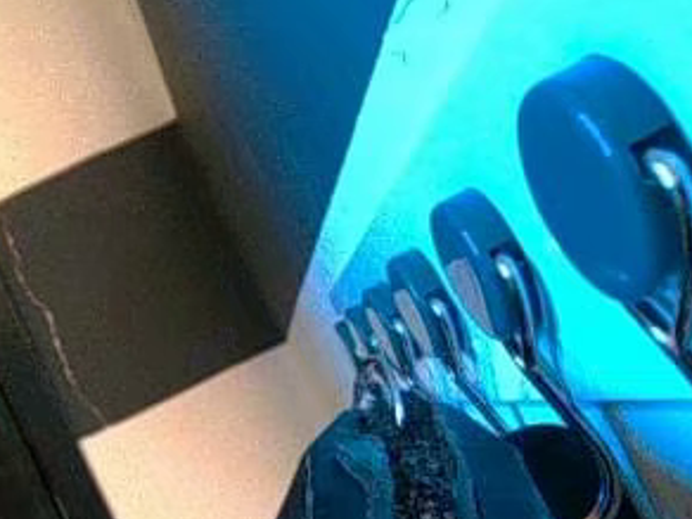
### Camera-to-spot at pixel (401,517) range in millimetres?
80

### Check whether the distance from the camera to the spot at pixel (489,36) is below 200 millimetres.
yes

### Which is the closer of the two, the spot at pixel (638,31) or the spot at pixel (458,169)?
spot at pixel (638,31)

